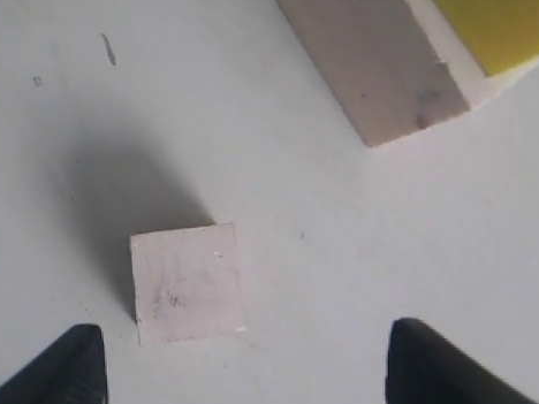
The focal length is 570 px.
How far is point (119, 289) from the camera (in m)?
0.237
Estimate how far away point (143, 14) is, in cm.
24.4
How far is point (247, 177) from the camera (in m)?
0.249
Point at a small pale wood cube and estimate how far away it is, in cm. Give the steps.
Pixel: (184, 268)
Endpoints: (180, 229), (193, 338)
Span in pixels = √((193 - 180)² + (338 - 229)²) = 110 px
Physical span ≈ 3.9 cm
Distance from the camera = focal length · physical span / span in pixels = 570 · 3.9 / 110 = 20.2 cm
